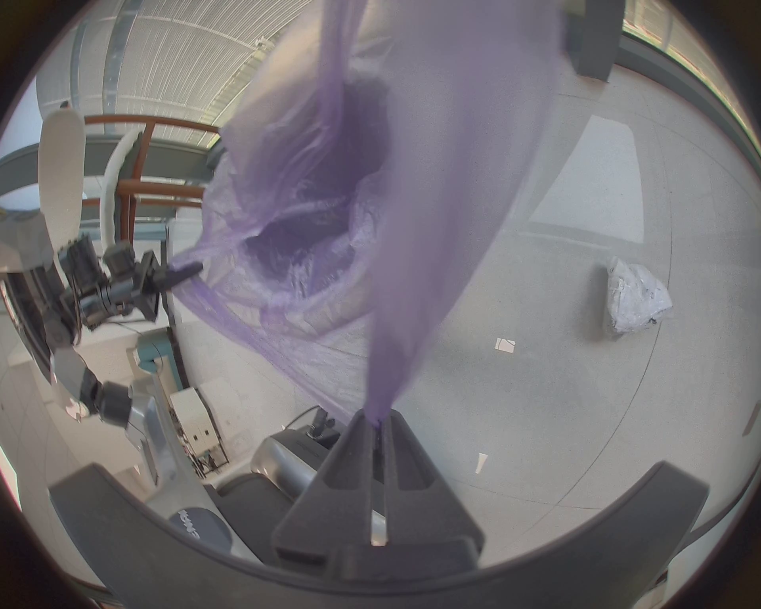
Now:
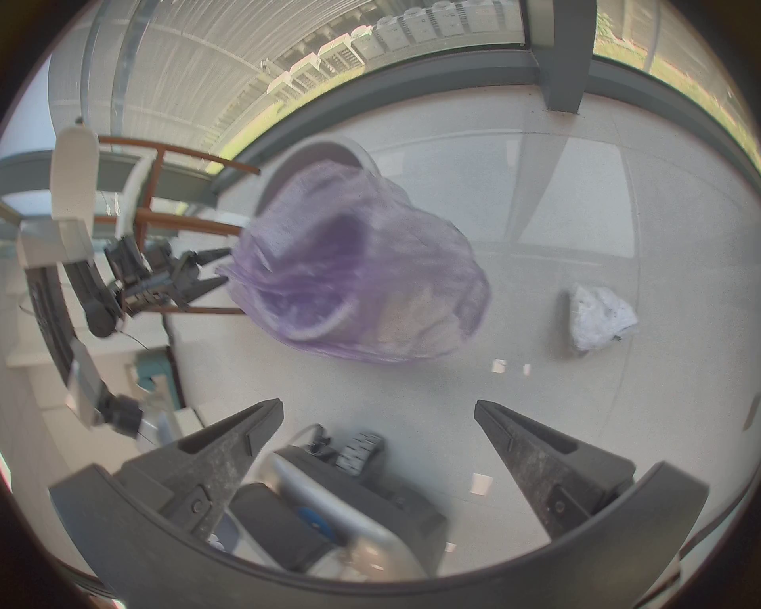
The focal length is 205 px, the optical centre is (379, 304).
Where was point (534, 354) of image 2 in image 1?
[562, 334]
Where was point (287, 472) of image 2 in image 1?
[285, 458]
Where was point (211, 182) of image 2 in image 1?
[206, 156]
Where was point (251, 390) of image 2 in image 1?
[251, 369]
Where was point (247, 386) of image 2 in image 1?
[248, 365]
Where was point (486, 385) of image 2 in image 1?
[508, 367]
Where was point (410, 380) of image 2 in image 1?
[423, 360]
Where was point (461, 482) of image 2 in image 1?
[470, 467]
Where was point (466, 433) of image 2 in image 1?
[482, 418]
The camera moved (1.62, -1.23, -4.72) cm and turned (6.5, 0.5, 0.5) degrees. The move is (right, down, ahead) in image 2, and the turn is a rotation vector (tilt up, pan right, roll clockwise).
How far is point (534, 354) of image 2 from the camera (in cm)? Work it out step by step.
Same point in image 1: (562, 334)
Lens distortion: too large to triangulate
Depth ≈ 28.5 cm
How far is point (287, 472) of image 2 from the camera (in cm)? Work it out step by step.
Same point in image 1: (285, 458)
Lens distortion: too large to triangulate
Depth ≈ 29.3 cm
